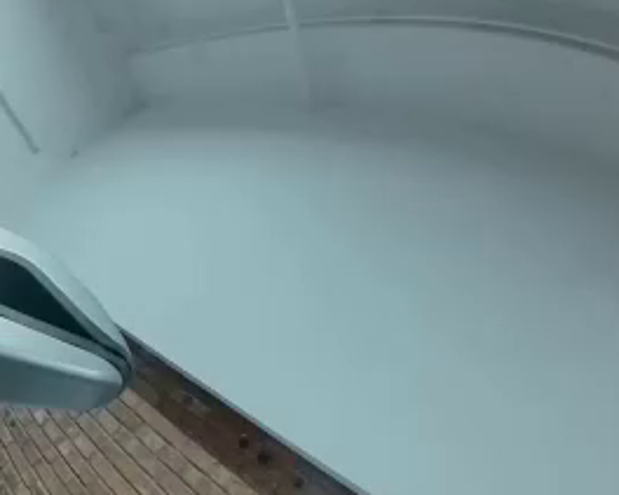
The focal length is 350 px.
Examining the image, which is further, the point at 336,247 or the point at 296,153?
the point at 296,153

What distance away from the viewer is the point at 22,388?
95 millimetres

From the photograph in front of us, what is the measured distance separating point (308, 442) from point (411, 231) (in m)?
0.795

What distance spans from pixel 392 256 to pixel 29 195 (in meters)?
2.479

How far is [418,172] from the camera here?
153.8 cm

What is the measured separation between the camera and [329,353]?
948 mm

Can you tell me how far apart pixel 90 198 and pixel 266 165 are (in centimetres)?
104.8

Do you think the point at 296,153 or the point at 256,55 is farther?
the point at 256,55

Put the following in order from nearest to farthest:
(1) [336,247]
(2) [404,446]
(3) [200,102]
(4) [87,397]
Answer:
(4) [87,397], (2) [404,446], (1) [336,247], (3) [200,102]

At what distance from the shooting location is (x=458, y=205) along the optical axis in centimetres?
136.4

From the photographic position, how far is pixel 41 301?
0.423 feet

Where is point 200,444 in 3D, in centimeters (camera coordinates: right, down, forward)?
(-29.3, 57.1, 88.8)

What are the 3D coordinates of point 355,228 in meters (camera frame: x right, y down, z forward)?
(0.160, -0.066, 1.313)

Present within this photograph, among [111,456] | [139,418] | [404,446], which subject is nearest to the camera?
[404,446]

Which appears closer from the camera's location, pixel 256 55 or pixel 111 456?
pixel 111 456

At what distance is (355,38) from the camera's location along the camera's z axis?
1.818 meters

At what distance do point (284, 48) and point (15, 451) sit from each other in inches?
94.67

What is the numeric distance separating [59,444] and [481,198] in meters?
1.776

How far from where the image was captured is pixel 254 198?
1531 mm

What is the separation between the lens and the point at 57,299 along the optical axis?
0.427ft

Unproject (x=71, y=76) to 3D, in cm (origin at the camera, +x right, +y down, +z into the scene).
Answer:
(-168.4, -142.9, 227.9)

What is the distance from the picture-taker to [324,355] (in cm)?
94.3

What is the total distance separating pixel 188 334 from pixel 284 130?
1329mm
